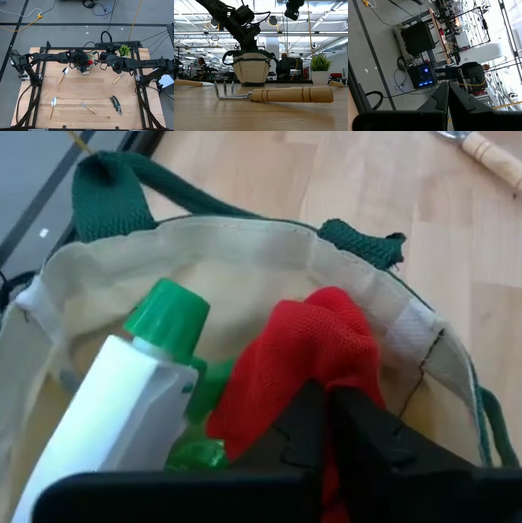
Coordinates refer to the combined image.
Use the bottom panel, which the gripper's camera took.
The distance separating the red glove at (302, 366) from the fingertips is 0.6 in.
